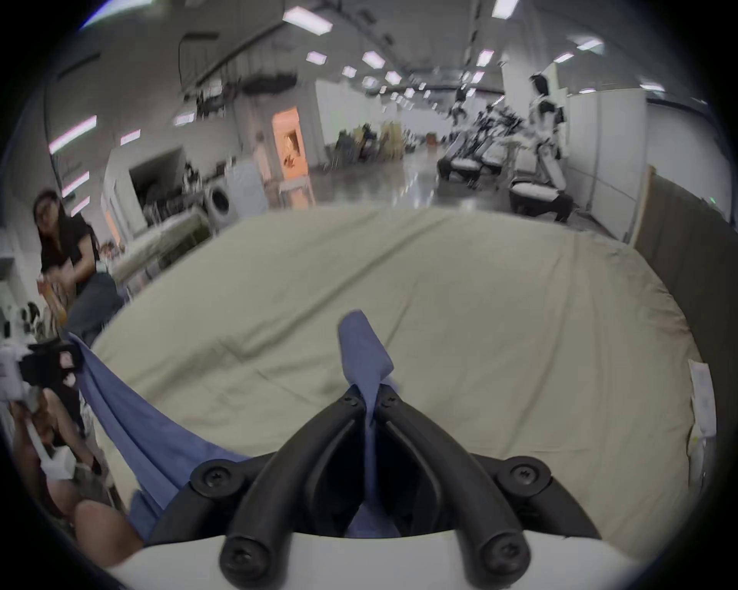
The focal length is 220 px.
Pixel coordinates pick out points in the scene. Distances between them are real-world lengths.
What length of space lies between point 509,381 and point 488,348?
0.193 feet

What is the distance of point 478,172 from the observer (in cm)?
287.9

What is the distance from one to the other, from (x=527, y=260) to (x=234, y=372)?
639 millimetres

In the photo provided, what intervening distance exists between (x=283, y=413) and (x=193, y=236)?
2.140 meters

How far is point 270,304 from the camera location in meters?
0.412

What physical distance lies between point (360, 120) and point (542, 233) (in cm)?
784.0

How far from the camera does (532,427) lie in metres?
0.176

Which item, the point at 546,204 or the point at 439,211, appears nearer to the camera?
the point at 439,211

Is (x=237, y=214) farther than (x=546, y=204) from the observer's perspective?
Yes

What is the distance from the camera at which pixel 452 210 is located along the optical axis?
0.719 m

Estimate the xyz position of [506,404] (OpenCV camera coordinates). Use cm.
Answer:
(16.6, 13.2, 20.8)

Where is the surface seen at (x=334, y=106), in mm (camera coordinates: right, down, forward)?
(-1158, -6345, 5478)

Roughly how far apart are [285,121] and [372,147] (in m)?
3.237

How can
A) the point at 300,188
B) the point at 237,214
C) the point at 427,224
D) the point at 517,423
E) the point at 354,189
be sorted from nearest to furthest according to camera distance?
the point at 517,423
the point at 427,224
the point at 300,188
the point at 237,214
the point at 354,189

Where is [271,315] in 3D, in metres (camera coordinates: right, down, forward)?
(-0.182, 0.037, 0.386)

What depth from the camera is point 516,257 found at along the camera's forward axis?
445 millimetres

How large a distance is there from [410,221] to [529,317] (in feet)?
1.536

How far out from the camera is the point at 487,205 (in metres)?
2.202

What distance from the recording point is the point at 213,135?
470.4 centimetres

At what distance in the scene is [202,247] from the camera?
840 mm

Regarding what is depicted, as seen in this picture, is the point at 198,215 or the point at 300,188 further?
the point at 300,188

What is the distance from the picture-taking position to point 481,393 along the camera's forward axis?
0.228 metres

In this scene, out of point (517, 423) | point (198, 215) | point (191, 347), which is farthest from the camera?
point (198, 215)
